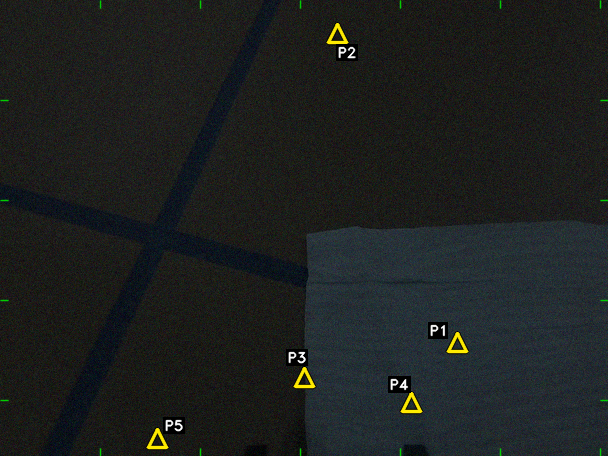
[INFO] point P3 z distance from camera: 17.2 cm
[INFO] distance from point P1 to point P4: 3.1 cm
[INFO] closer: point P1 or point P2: Point P1
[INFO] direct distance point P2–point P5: 22.7 cm
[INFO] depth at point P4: 16.7 cm
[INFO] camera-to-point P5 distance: 16.1 cm
